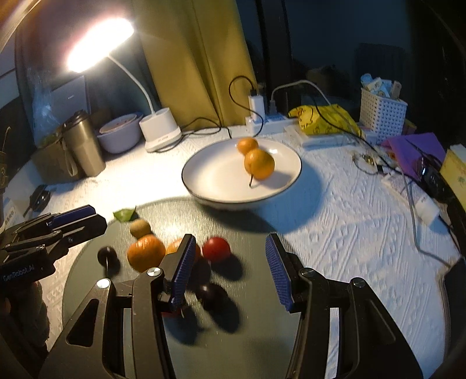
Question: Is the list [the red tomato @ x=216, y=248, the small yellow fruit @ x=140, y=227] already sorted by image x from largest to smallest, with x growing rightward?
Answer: yes

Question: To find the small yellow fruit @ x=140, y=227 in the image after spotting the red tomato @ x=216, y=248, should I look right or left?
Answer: left

